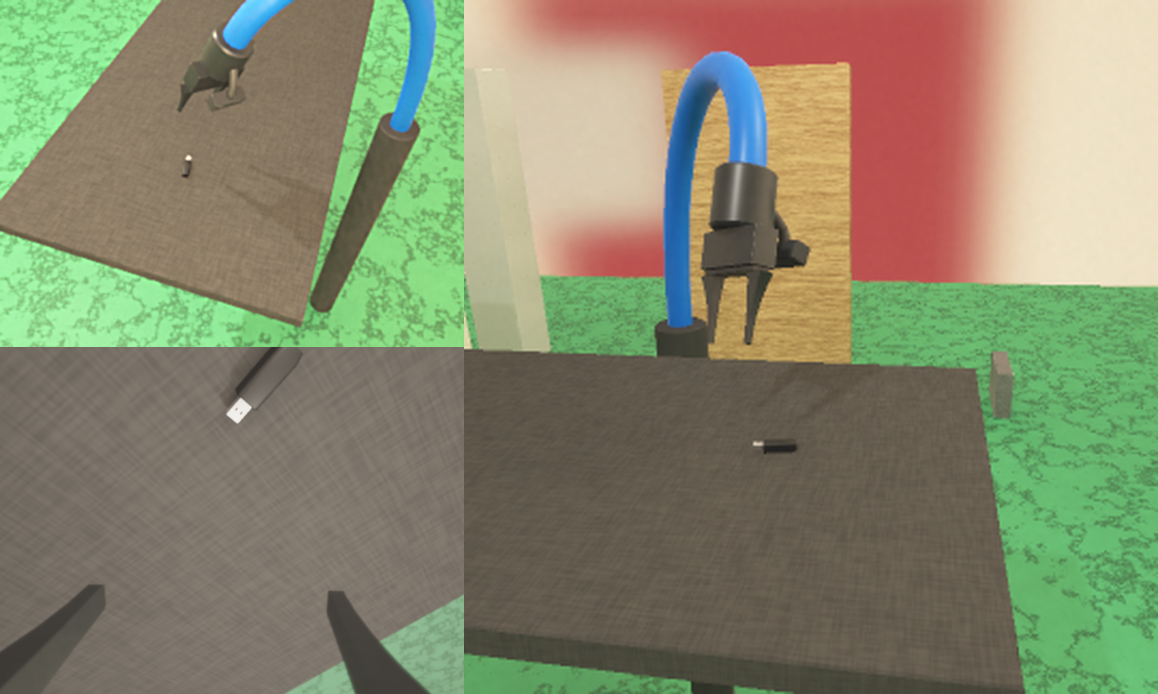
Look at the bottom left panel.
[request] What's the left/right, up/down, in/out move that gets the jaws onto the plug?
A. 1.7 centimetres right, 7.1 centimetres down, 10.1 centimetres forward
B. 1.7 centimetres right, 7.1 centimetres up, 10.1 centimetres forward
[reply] B
